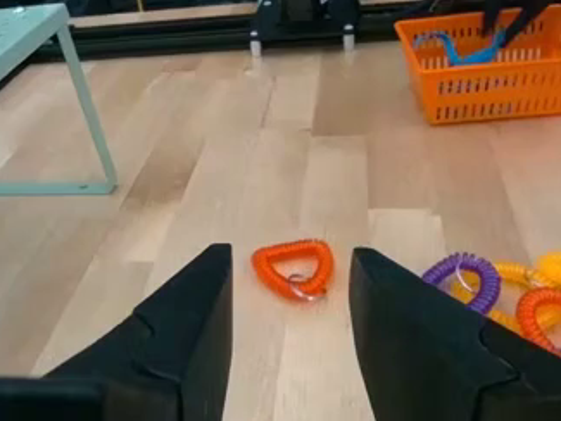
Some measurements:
Which side of the image, right or left, is nearer to the orange tray @ (542, 78)?
Answer:
right
With zero at the image's left edge, would a horizontal ruler reading at the orange coil @ (304, 289) exceed one at the purple coil @ (461, 259)?
Answer:
no
To give the purple coil @ (461, 259) more sideways clearance from the orange coil @ (304, 289), which way should the purple coil @ (461, 259) be slid in the image, right or left?
Answer:
right
